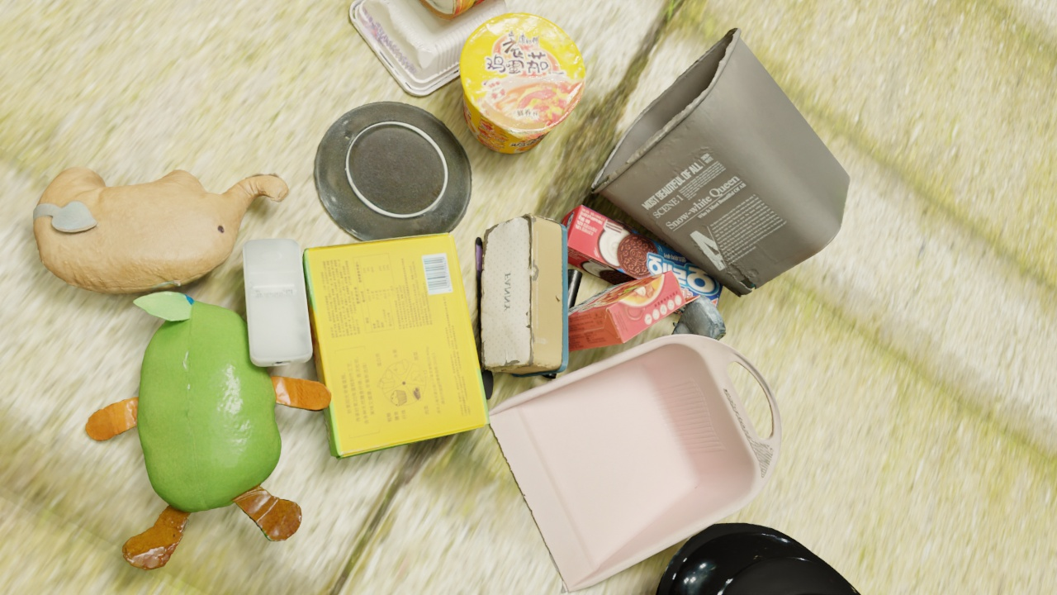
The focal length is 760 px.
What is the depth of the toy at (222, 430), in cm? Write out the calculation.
Endpoints: (159, 291), (159, 568)
Real size ≈ 25.7 cm
Size in pixels = 568 - 291 = 277 px
Depth = focal length · real size / size in pixels = 760 · 25.7 / 277 = 70.5 cm
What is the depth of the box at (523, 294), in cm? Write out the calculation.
Endpoints: (526, 214), (525, 375)
Real size ≈ 17.6 cm
Size in pixels = √((526 - 525)² + (375 - 214)²) = 161 px
Depth = focal length · real size / size in pixels = 760 · 17.6 / 161 = 83.1 cm
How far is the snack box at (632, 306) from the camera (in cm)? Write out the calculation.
Endpoints: (568, 349), (687, 290)
Real size ≈ 14.8 cm
Size in pixels = √((687 - 568)² + (349 - 290)²) = 133 px
Depth = focal length · real size / size in pixels = 760 · 14.8 / 133 = 84.6 cm
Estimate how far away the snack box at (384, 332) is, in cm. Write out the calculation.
Endpoints: (376, 240), (412, 443)
Real size ≈ 21.3 cm
Size in pixels = √((412 - 376)² + (443 - 240)²) = 206 px
Depth = focal length · real size / size in pixels = 760 · 21.3 / 206 = 78.6 cm
